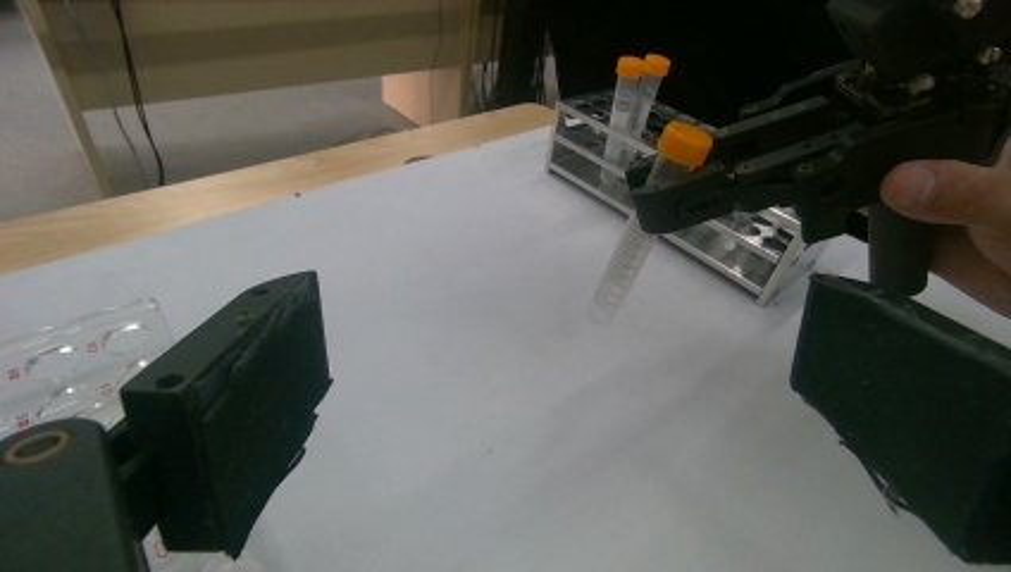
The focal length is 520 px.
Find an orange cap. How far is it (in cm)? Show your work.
Location: (685, 141)
Edge pixels: (663, 133), (706, 154)
Span in pixels = √((706 − 663)² + (154 − 133)²) = 48 px
True span ≈ 2.0 cm
Distance = focal length × true span ÷ span in pixels = 520 × 2.0 ÷ 48 = 21.7 cm
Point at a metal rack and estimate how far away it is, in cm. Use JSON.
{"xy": [749, 244], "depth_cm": 38.5}
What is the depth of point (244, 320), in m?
0.075
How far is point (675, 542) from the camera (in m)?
0.246
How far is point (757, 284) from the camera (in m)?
0.394
